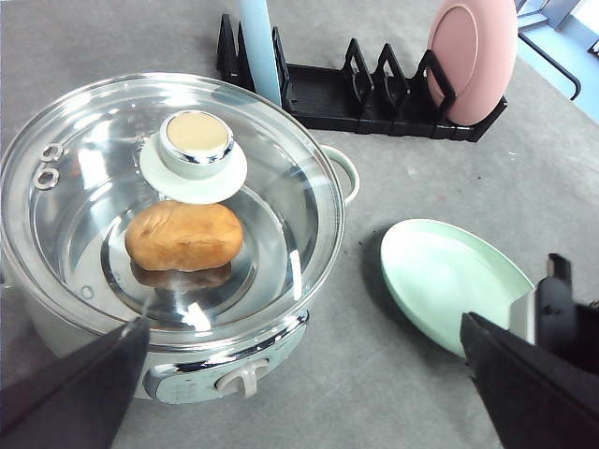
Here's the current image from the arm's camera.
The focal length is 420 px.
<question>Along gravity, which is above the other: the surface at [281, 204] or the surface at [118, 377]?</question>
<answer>the surface at [118, 377]</answer>
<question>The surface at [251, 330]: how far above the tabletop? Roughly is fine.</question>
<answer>13 centimeters</answer>
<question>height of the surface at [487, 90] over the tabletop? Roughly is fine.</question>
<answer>12 centimeters</answer>
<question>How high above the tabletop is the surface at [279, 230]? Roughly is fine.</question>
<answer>5 centimeters</answer>
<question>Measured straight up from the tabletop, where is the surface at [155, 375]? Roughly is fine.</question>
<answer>11 centimeters</answer>
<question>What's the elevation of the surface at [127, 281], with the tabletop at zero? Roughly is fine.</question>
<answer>4 centimeters</answer>
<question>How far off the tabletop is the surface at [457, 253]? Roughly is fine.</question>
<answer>0 centimeters</answer>
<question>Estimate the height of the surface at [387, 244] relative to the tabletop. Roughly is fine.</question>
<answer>2 centimeters</answer>
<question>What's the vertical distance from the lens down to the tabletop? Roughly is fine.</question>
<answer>40 centimeters</answer>
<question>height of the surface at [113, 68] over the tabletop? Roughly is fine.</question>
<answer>0 centimeters</answer>
